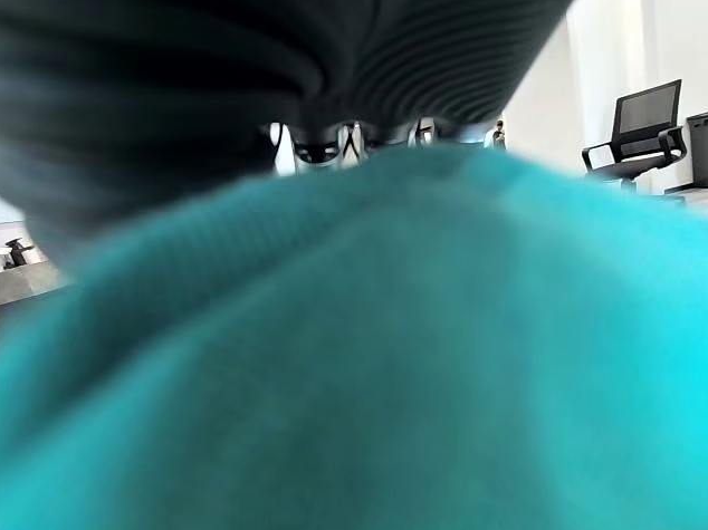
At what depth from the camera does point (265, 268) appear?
0.061m

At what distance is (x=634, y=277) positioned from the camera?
6.7 centimetres

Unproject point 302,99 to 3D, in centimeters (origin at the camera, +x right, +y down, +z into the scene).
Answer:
(-1.0, -3.1, 6.8)

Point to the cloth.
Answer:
[364,367]

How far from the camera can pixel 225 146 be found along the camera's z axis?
0.215 ft

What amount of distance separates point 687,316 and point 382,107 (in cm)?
6.9

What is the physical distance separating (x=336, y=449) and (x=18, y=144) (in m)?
0.071

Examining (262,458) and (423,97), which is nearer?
(262,458)

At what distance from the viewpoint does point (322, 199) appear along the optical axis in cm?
7.0

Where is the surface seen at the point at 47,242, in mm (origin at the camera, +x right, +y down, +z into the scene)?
(-62, -5, 69)

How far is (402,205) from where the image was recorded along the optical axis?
0.237 ft

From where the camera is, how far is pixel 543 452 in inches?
1.94

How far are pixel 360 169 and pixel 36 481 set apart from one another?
2.89 inches

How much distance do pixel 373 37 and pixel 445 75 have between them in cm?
1.8

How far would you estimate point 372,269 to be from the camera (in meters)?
0.063

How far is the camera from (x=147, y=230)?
60 mm
